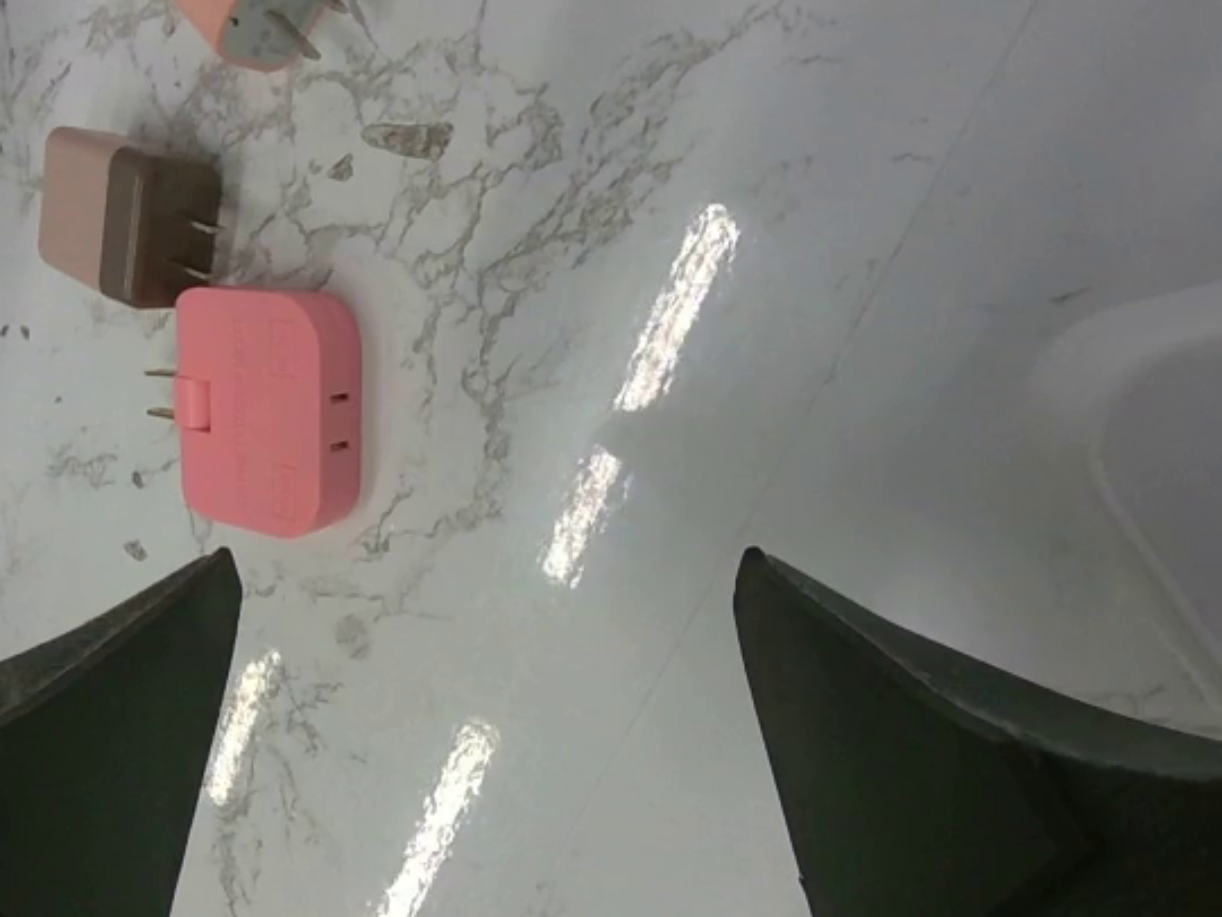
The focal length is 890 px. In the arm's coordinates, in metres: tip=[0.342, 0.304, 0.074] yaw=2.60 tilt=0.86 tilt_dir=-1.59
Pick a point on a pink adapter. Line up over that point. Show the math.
Pink adapter: pixel (265, 413)
Where the gripper would land: (622, 510)
Error right in the image ≈ -0.093 m
Error up in the image ≈ 0.020 m
Image right, in the arm's axes = (cos(yaw), sin(yaw)) = (cos(2.60), sin(2.60)) = (-0.857, 0.516)
Image up, in the arm's axes = (-sin(yaw), cos(yaw)) = (-0.516, -0.857)
Move = error right × image right + error up × image up = -0.093 × (-0.857, 0.516) + 0.020 × (-0.516, -0.857) = (0.069, -0.065) m
Target = tip + move = (0.342, 0.304) + (0.069, -0.065) = (0.411, 0.239) m
Distance to move = √(0.069² + (-0.065)²) = 0.095 m
Lined up to begin with (within 0.02 m)? 0.095 ≥ 0.02, so no
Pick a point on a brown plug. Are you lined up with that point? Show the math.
Brown plug: pixel (130, 213)
Where the gripper would land: (622, 510)
Error right in the image ≈ -0.126 m
Error up in the image ≈ 0.071 m
Image right, in the arm's axes = (cos(yaw), sin(yaw)) = (cos(2.60), sin(2.60)) = (-0.857, 0.516)
Image up, in the arm's axes = (-sin(yaw), cos(yaw)) = (-0.516, -0.857)
Move = error right × image right + error up × image up = -0.126 × (-0.857, 0.516) + 0.071 × (-0.516, -0.857) = (0.071, -0.126) m
Target = tip + move = (0.342, 0.304) + (0.071, -0.126) = (0.413, 0.178) m
Distance to move = √(0.071² + (-0.126)²) = 0.145 m
Lined up (within 0.02 m)? 0.145 ≥ 0.02, so no
